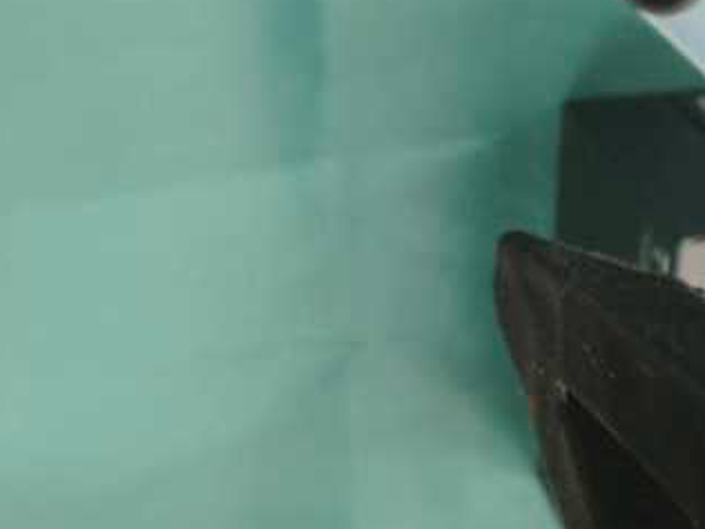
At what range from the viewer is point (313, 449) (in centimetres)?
47.1

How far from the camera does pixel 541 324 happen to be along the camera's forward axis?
0.147m

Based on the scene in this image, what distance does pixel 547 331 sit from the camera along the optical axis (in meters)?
0.145

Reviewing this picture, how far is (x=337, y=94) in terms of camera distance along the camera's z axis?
0.412 meters

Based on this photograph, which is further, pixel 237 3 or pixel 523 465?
pixel 523 465

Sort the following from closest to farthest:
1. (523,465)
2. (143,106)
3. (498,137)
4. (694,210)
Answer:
(694,210) < (143,106) < (498,137) < (523,465)

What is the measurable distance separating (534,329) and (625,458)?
1.7 cm

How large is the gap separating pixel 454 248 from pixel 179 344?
0.296 feet

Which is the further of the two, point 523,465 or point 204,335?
point 523,465

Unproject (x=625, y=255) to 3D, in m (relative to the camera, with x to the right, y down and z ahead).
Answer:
(0.073, -0.003, 0.389)

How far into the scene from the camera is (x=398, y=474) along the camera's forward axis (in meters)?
0.484

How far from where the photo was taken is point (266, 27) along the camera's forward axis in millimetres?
397

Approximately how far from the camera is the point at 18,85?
0.388m

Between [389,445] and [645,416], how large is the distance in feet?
1.186

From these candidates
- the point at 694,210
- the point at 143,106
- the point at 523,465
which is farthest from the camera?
the point at 523,465

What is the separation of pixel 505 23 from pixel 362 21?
43mm

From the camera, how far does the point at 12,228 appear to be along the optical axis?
409 millimetres

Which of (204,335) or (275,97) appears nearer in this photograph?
(275,97)

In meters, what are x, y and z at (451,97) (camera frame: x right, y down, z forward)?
(0.029, -0.049, 0.421)

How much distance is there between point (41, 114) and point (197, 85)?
0.148ft

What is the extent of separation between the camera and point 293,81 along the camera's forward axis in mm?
407

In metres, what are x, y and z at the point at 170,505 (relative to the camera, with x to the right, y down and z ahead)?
(-0.060, 0.080, 0.471)

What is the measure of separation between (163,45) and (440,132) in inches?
3.47
